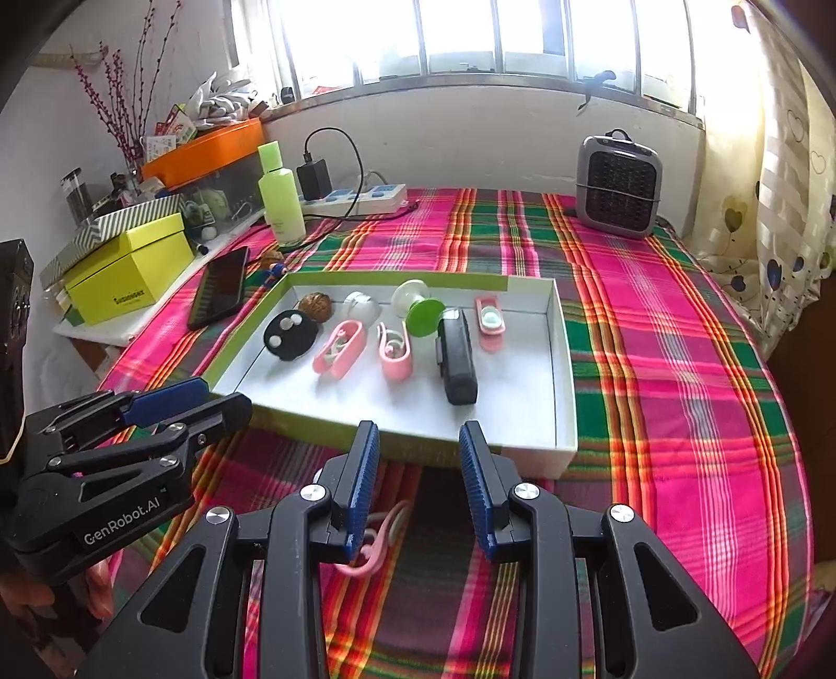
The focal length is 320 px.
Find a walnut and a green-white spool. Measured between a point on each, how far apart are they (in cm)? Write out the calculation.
Walnut: at (316, 306), depth: about 26.4 cm
Green-white spool: at (418, 308), depth: about 23.1 cm
Difference in the image plane: about 8.7 cm
Depth difference = 26.4 - 23.1 = 3.3 cm
Total distance = sqrt(difference in the image plane^2 + depth difference^2) = sqrt(8.7^2 + 3.3^2) = 9.3 cm
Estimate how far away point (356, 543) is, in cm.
7.1
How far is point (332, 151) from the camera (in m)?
0.58
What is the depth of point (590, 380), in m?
0.20
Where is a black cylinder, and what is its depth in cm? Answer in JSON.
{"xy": [457, 361], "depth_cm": 19.4}
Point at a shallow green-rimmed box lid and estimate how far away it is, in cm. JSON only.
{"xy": [567, 387], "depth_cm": 16.7}
